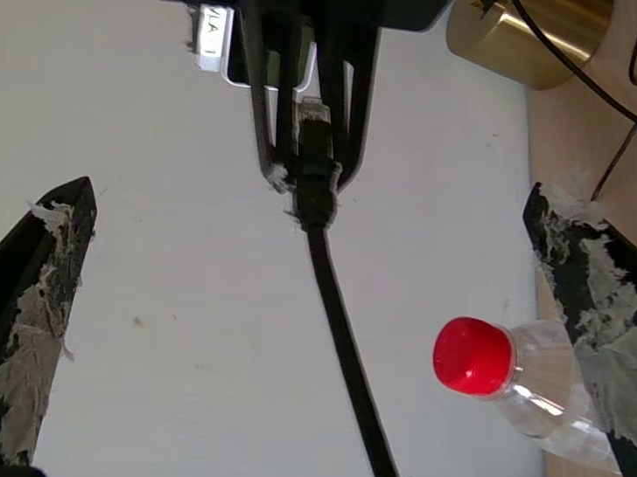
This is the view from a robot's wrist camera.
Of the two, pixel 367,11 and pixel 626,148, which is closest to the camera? Pixel 367,11.
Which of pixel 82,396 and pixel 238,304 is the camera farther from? Pixel 238,304.
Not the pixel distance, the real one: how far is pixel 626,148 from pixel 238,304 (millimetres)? Roughly 346 mm.
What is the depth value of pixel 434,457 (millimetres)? Roughly 422 mm.
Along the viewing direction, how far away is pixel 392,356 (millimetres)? Roughly 440 mm.
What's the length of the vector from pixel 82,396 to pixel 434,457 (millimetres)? Roughly 249 mm.
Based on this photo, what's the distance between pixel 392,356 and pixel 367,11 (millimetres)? Roughly 309 mm.
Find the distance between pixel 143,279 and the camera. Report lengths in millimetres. Roughly 399 mm.
